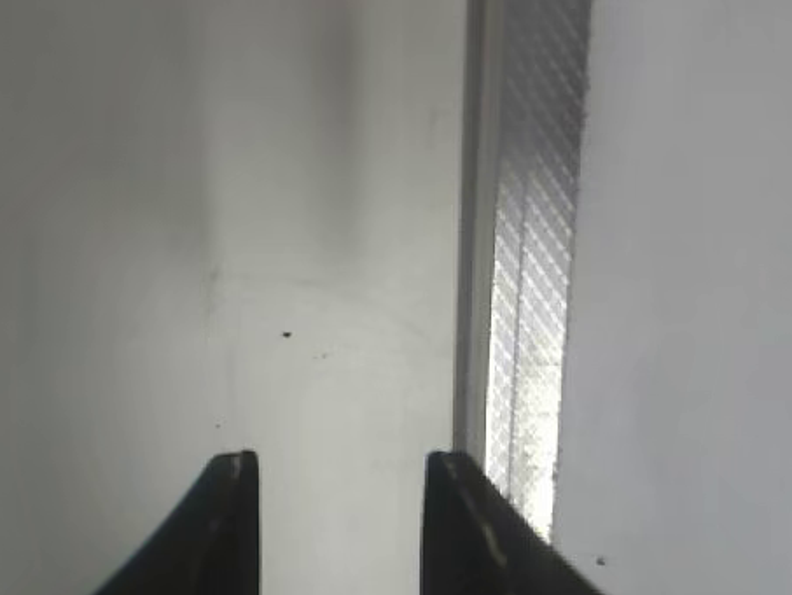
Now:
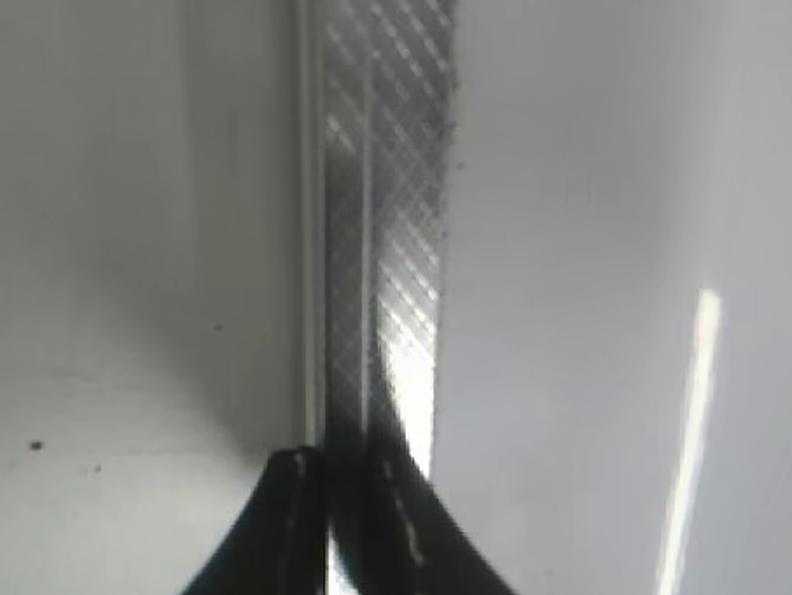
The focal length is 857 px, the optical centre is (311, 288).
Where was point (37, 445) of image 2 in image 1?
[287, 334]
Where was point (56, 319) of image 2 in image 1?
[312, 245]
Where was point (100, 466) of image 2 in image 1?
[328, 355]
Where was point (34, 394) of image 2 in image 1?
[290, 297]
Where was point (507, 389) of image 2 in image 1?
[626, 318]
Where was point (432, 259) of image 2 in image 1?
[575, 213]
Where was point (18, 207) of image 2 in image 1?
[297, 166]
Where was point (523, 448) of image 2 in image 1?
[636, 367]
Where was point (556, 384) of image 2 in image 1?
[663, 317]
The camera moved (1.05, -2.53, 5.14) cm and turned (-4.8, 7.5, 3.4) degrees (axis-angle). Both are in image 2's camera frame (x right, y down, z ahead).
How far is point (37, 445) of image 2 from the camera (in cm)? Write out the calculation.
Match in image 1: (287, 334)
Lens distortion: small
Corrected for the turn = (287, 334) rotated by (4.8, -7.5, -3.4) degrees = (174, 267)
Shift in y = 267 - 445 = -178 px
Pixels from centre = 267 - 288 = -21 px
Depth = (focal length * move down - pixels from centre * move ahead) / shift = (857 * (-2.53) - (-21) * 5.14) / (-178) = (-2168.21 - (-107.94)) / (-178) = -2060.27 / (-178) = 11.6 cm
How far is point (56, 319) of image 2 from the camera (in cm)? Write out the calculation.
Match in image 1: (312, 245)
Lens distortion: small
Corrected for the turn = (312, 245) rotated by (4.8, -7.5, -3.4) degrees = (194, 175)
Shift in y = 175 - 319 = -144 px
Pixels from centre = 175 - 288 = -113 px
Depth = (focal length * move down - pixels from centre * move ahead) / shift = (857 * (-2.53) - (-113) * 5.14) / (-144) = (-2168.21 - (-580.82)) / (-144) = -1587.39 / (-144) = 11.0 cm
